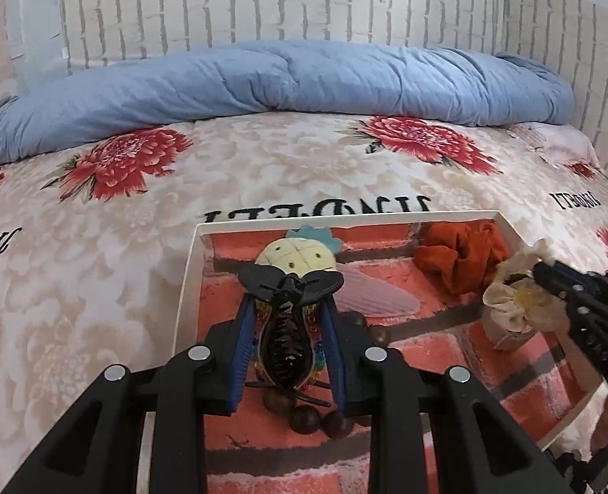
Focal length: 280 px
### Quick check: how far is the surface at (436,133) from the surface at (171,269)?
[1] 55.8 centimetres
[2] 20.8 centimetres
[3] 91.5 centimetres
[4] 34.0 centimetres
1

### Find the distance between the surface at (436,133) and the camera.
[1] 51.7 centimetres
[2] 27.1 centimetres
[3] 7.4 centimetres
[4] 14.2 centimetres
1

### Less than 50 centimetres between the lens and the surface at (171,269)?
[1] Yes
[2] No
1

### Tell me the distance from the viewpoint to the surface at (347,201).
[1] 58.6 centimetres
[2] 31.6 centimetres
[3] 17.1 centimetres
2

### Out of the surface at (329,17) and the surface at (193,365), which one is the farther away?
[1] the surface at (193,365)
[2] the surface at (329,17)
2

